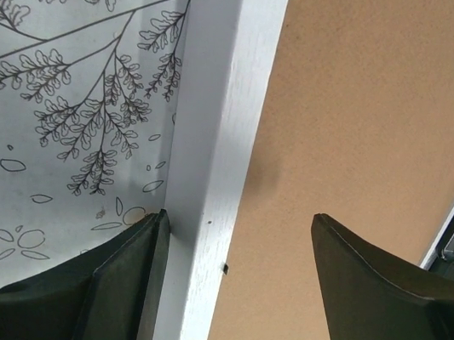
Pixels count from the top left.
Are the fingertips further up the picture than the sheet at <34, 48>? no
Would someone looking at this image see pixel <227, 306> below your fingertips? yes
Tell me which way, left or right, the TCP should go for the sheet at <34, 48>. left
